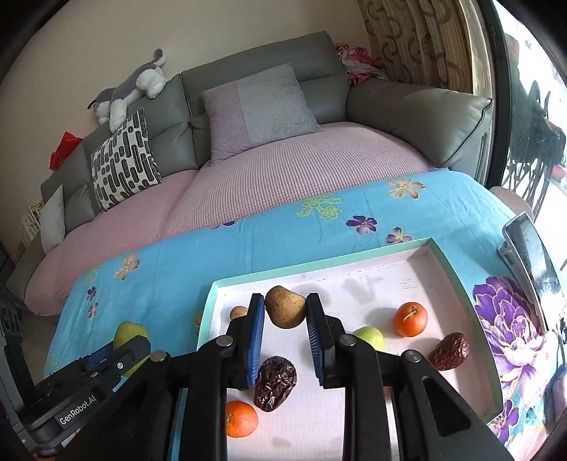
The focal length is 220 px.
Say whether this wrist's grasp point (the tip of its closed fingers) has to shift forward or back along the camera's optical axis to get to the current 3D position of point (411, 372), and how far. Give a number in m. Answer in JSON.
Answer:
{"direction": "back", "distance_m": 0.074}

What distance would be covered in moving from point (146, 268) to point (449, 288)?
49.5cm

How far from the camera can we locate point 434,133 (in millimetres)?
386

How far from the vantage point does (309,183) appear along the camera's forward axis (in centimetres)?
44.5

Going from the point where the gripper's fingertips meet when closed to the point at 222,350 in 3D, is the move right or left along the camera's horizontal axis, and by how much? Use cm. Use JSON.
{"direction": "left", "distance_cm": 2.3}

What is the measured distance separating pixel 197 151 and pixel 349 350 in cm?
99.9

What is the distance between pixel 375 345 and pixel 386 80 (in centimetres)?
99.9

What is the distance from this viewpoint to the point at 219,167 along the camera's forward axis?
0.65 metres

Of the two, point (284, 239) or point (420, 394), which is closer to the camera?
point (420, 394)

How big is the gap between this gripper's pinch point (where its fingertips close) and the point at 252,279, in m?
0.14

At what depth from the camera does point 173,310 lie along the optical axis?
0.28m

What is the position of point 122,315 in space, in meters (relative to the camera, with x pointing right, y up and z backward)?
(-0.285, -0.128, -0.296)

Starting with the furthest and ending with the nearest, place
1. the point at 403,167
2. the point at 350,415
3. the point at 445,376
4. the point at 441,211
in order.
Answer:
the point at 403,167
the point at 441,211
the point at 445,376
the point at 350,415

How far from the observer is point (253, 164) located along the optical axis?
1.891 feet

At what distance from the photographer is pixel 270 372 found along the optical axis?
164 millimetres

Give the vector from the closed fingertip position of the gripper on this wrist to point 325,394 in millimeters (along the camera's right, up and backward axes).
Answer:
(39, -102, -34)

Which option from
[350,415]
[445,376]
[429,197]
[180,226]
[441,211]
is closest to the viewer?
[350,415]

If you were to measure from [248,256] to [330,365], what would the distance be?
26.5 cm

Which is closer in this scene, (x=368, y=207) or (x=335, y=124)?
(x=368, y=207)

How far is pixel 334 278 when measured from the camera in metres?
0.26

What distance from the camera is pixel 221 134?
26.41 inches

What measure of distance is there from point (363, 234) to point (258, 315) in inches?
9.55

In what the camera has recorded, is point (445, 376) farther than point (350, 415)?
Yes

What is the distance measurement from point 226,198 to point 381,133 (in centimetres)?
49.3

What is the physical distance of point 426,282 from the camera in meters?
0.21

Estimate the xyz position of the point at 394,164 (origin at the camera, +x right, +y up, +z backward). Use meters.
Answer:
(0.259, 0.184, -0.429)

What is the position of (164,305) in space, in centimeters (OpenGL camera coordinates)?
(-18.3, -9.7, -29.5)
